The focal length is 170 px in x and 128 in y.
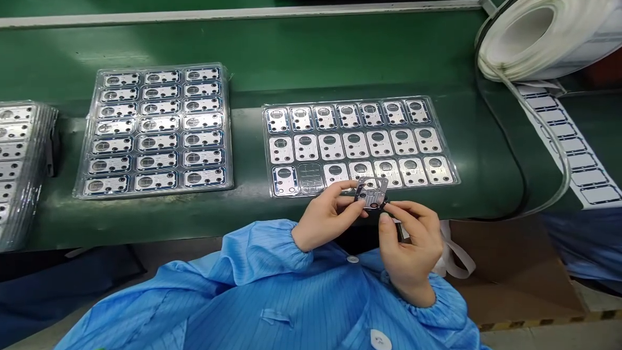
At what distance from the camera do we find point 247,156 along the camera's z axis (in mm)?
293

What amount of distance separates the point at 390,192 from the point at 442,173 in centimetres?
10.6

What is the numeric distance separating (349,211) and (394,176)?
137mm

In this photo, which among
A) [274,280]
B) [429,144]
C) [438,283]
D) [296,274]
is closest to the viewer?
[274,280]

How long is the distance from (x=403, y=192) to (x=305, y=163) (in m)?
0.18

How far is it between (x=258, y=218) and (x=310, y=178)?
0.399 feet

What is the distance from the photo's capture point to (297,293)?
18.5 cm

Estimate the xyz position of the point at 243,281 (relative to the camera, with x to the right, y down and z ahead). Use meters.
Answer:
(-0.079, 0.166, 0.188)

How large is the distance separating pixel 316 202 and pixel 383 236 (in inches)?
3.84

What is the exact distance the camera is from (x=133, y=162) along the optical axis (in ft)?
0.82

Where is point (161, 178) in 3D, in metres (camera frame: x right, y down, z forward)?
(-0.238, 0.008, 0.249)

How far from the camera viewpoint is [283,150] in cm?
29.5

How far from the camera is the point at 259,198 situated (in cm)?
27.1

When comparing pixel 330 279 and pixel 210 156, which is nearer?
pixel 330 279

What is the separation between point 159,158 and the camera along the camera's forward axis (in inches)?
10.12

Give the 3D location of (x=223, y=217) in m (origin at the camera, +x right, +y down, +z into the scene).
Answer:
(-0.140, 0.090, 0.256)

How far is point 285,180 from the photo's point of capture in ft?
0.92

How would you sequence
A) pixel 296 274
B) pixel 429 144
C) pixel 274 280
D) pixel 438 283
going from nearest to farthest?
pixel 274 280 → pixel 296 274 → pixel 438 283 → pixel 429 144

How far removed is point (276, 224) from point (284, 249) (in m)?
0.05

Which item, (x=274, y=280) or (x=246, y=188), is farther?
(x=246, y=188)

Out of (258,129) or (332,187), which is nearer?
(332,187)

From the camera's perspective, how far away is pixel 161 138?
26.7 cm

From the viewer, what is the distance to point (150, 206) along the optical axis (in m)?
0.25
